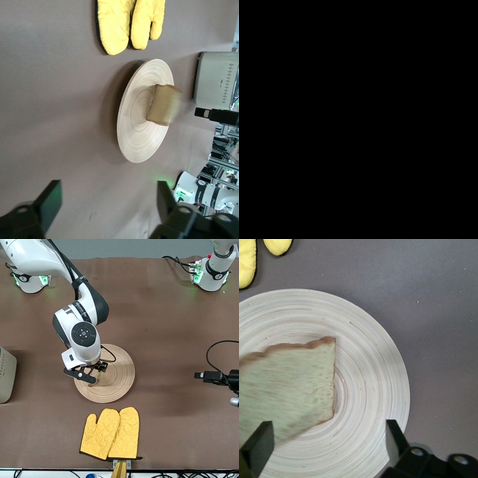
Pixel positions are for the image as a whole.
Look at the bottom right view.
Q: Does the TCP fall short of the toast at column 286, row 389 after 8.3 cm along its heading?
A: Yep.
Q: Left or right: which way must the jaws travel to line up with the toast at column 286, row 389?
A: Left.
